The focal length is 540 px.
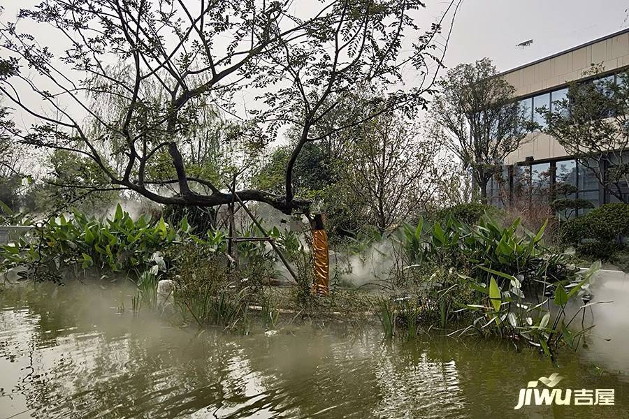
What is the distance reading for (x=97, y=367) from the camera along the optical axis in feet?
12.4

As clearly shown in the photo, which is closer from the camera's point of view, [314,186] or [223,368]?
[223,368]

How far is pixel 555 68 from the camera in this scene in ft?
60.8

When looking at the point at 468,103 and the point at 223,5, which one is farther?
the point at 468,103

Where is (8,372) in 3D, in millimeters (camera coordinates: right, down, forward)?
(-2119, 1128, 3703)

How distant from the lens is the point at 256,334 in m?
4.80

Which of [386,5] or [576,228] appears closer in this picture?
[386,5]

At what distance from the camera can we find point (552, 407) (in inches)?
116

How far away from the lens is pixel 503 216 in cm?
1076

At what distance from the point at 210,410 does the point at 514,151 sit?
741 inches

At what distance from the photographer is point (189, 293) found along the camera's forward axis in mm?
5035

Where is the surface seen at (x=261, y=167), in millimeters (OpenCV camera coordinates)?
(-1334, -1037, 13359)

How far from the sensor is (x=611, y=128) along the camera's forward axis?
12.8m

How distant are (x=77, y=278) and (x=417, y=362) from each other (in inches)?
193

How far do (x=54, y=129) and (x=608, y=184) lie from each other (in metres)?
13.2

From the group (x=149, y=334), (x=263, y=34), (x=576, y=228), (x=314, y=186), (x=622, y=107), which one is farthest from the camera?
(x=314, y=186)

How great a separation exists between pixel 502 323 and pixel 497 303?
1.06ft

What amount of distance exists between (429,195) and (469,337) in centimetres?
625

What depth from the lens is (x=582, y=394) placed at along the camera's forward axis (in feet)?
10.3

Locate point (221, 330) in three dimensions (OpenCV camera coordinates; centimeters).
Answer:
(-84, 110, 486)

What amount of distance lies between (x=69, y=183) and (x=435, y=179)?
6.63 metres

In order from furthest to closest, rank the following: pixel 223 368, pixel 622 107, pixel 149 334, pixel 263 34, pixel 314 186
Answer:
pixel 314 186
pixel 622 107
pixel 263 34
pixel 149 334
pixel 223 368

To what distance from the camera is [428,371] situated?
12.1 feet
